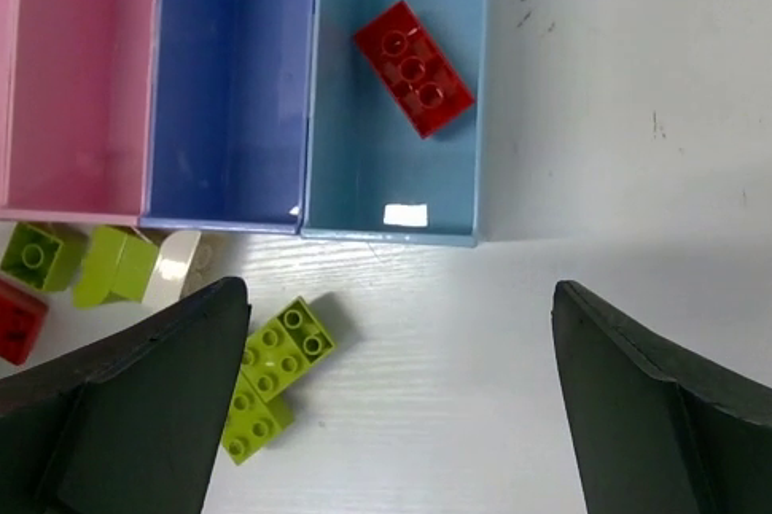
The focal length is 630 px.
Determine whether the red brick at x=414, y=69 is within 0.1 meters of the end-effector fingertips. No.
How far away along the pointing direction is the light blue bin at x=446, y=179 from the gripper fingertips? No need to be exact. 0.14 meters.
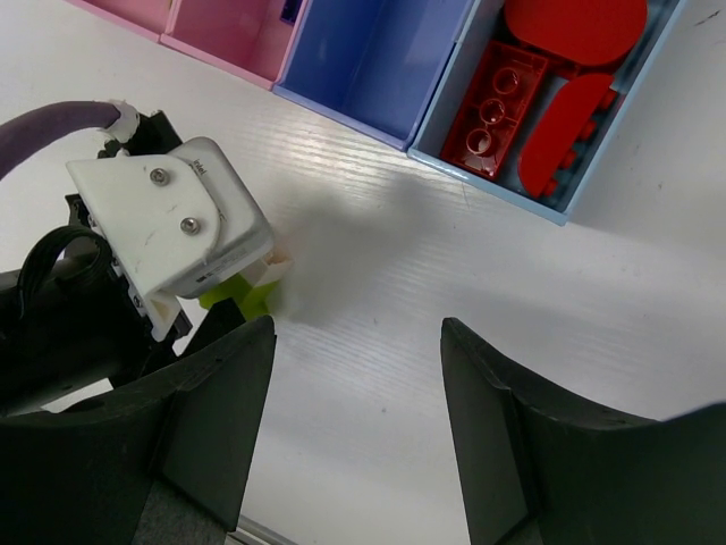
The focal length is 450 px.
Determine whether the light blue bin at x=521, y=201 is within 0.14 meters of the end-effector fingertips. Yes.
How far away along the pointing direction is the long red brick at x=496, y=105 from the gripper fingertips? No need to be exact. 0.13 meters.
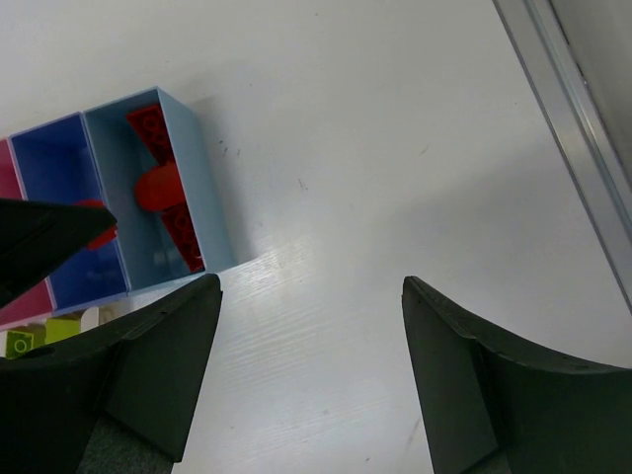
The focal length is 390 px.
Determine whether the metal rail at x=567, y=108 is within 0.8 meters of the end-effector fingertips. Yes.
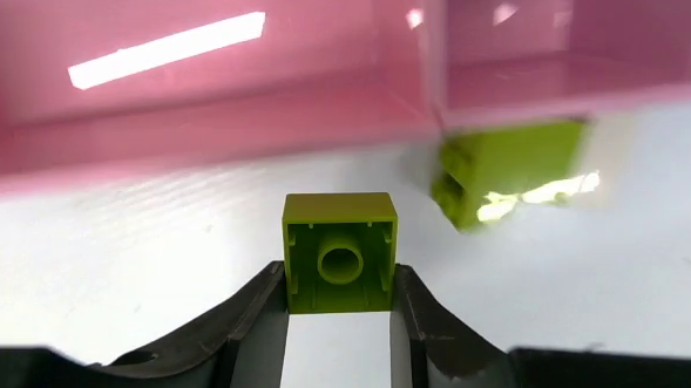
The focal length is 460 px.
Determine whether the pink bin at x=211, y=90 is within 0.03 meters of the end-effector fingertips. No.
